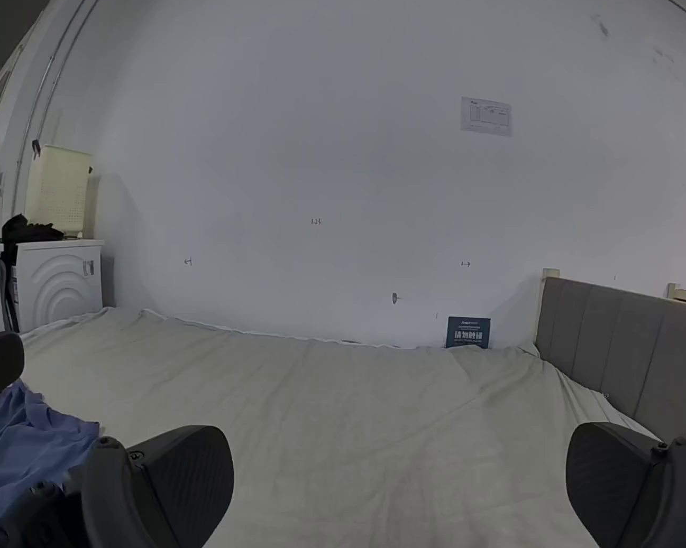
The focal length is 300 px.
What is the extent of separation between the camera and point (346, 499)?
14.20 inches

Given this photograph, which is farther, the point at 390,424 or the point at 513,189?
the point at 513,189

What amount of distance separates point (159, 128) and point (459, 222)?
5.344 ft

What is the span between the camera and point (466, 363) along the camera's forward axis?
0.902 metres

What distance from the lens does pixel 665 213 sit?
871 millimetres

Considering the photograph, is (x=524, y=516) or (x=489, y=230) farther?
(x=489, y=230)

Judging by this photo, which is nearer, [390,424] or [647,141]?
[390,424]

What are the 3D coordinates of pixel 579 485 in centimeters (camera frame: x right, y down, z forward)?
(6.8, 6.6, 5.6)

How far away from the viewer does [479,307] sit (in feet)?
3.666

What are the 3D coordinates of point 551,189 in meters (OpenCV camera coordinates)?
(0.858, -0.370, 1.018)

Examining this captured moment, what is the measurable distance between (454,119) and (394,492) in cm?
127.0

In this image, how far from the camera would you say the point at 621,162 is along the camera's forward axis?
0.920 metres

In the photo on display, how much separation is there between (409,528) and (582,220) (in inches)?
51.75

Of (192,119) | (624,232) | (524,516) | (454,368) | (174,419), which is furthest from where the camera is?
(192,119)

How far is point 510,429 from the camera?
0.489 metres

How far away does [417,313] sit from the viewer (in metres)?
1.169

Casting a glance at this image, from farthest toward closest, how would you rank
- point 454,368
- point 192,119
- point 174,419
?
1. point 192,119
2. point 454,368
3. point 174,419

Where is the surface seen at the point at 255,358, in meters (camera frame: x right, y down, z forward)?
(-0.285, 0.262, 0.920)

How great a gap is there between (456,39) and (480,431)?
1524 millimetres

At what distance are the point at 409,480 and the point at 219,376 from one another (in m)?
0.564

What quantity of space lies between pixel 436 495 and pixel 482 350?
786 mm

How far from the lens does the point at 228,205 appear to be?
4.264 feet

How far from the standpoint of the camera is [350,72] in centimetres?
114.8
